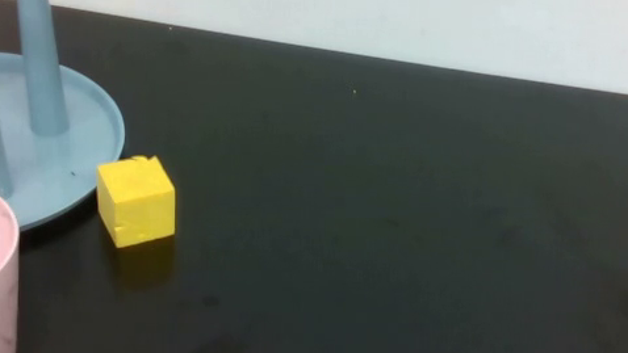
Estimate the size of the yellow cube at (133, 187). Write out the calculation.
True size ≈ 3.7 cm
Edges: (126, 159), (147, 240)
Apparent size = √((147 - 126)² + (240 - 159)²) = 84 px
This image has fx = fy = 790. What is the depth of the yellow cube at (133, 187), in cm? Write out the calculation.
Depth = focal length · true size / apparent size = 790 · 3.7 / 84 = 34.8 cm
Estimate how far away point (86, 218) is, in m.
0.351
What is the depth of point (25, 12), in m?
0.350
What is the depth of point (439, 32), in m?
0.486
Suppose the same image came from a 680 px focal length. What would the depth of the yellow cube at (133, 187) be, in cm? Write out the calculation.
Depth = focal length · true size / apparent size = 680 · 3.7 / 84 = 30.0 cm
